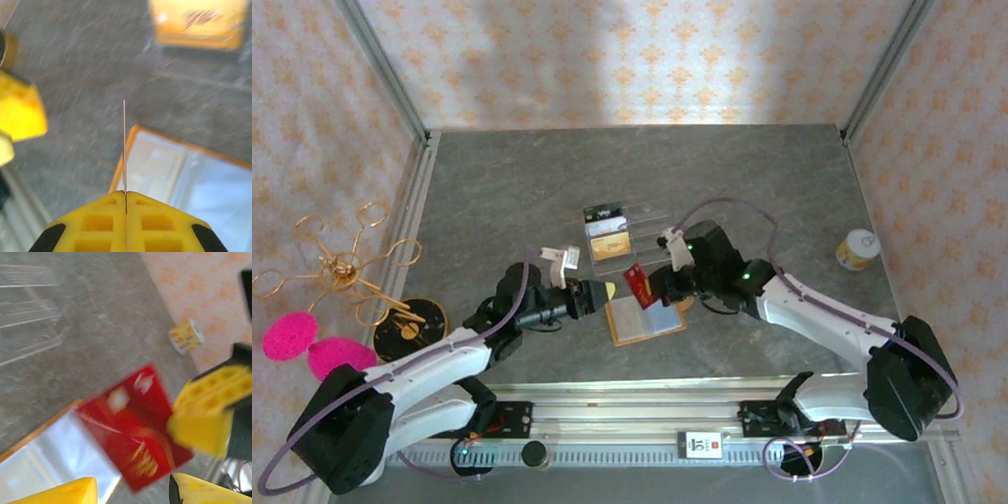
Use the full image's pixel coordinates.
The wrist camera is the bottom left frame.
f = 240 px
What forward advance puts the fingertips level with the red card at pixel (133,428)? 5.5cm
